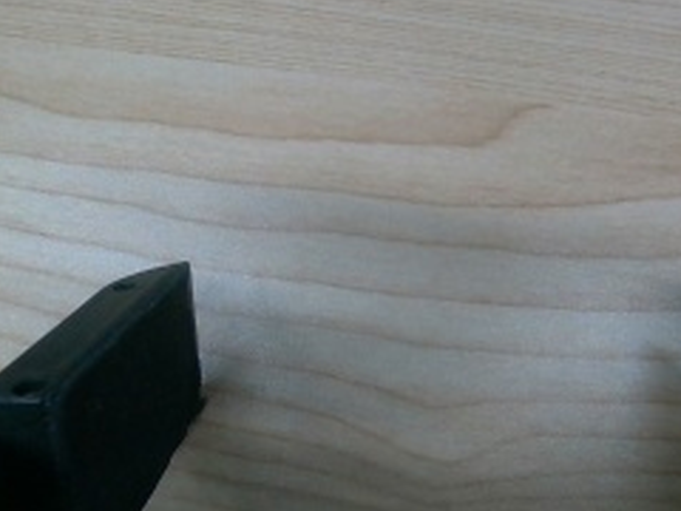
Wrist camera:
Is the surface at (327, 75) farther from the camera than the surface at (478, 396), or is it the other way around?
The surface at (327, 75)
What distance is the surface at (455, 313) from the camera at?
Approximately 10.5 centimeters
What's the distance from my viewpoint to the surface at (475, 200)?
Approximately 11.6 centimeters
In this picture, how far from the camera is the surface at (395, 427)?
Approximately 9.6 centimeters
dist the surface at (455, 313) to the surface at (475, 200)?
Approximately 2.4 centimeters
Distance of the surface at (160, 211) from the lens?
Approximately 12.0 centimeters
